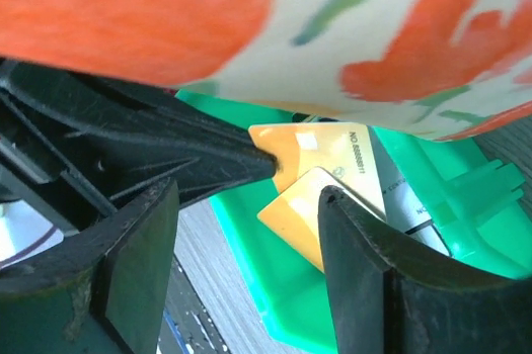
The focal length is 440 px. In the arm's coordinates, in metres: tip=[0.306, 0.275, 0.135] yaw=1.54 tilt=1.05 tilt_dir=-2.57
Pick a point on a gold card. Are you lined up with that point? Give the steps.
Gold card: at (330, 144)
Where the gripper would land if lowered vertically: (346, 171)
Gap right in the image ≈ -0.004 m
Gap up in the image ≈ 0.013 m
Image right, in the arm's axes = (cos(yaw), sin(yaw)) = (cos(1.54), sin(1.54)) = (0.031, 1.000)
Image up, in the arm's axes = (-sin(yaw), cos(yaw)) = (-1.000, 0.031)
Move = gap right × image right + gap up × image up = -0.004 × (0.031, 1.000) + 0.013 × (-1.000, 0.031) = (-0.013, -0.004) m
New position = tip + move = (0.306, 0.275) + (-0.013, -0.004) = (0.293, 0.271) m
Distance to move = √((-0.013)² + (-0.004)²) = 0.014 m
Lined up (within 0.02 m)? 0.014 < 0.02, so yes
